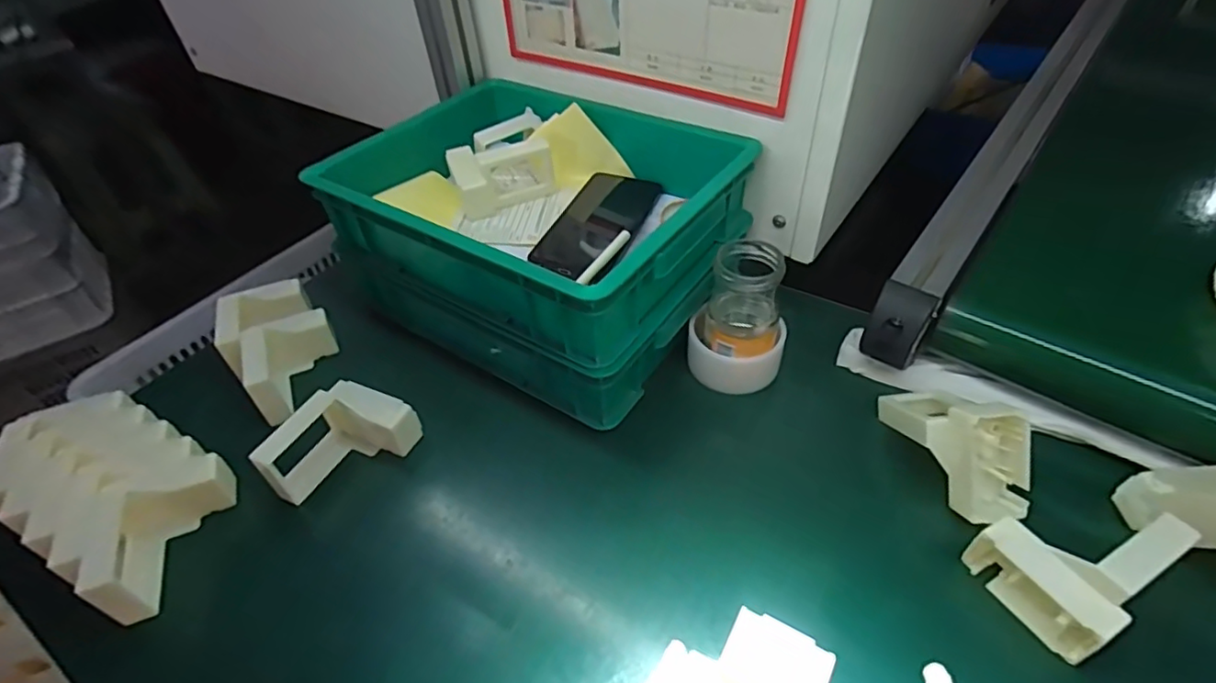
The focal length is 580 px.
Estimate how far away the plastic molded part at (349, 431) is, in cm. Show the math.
Opposite edges: (258, 471), (406, 403)
Real size ≈ 13.1 cm
Size in the image = sqrt((406 - 258)^2 + (471 - 403)^2) = 163 px
Depth = focal length * real size / size in the image = 580 * 13.1 / 163 = 46.6 cm
